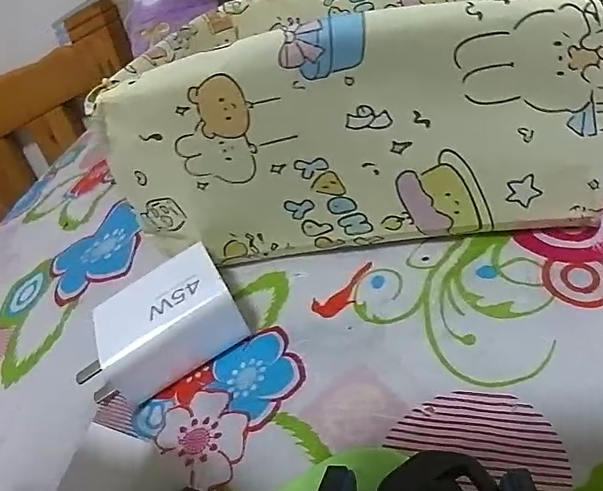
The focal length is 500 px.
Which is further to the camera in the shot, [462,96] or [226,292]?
[226,292]

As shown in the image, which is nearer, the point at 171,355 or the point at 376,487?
the point at 376,487

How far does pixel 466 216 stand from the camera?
0.19 meters

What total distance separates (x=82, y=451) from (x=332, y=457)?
7.4cm

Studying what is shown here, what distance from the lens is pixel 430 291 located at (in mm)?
180

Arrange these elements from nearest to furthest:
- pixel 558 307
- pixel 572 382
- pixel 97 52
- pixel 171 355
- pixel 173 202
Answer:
pixel 572 382 → pixel 558 307 → pixel 171 355 → pixel 173 202 → pixel 97 52

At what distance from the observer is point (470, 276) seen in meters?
0.18

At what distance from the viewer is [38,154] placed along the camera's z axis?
0.81 meters

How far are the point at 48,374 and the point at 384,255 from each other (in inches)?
6.83

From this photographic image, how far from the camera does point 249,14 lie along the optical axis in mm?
292

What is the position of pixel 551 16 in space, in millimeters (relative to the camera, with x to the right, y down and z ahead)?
(72, -78, 132)

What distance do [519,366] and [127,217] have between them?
26.2 centimetres

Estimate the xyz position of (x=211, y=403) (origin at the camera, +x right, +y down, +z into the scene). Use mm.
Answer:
(-34, 55, 171)

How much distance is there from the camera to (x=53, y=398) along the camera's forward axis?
0.21 metres

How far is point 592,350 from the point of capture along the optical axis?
137mm

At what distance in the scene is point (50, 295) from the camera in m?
0.28

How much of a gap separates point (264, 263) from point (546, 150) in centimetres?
12.8

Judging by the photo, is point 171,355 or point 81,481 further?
point 171,355

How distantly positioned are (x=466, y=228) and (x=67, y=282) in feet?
0.76

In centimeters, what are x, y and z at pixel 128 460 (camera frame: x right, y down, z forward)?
(-4.9, 5.3, 11.9)

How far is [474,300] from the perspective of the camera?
0.556ft

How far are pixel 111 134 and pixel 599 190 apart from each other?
0.621 ft

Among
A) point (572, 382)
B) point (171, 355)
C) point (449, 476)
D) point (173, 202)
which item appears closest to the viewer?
point (449, 476)
